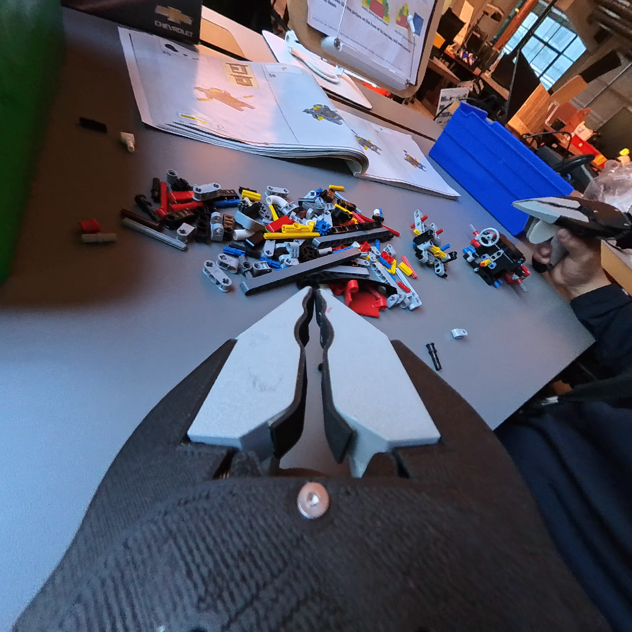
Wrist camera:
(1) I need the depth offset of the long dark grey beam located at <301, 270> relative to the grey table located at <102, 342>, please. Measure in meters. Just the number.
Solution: 0.072
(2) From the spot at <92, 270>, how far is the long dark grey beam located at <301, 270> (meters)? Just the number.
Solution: 0.127
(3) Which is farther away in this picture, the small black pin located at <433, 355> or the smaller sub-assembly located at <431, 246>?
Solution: smaller sub-assembly
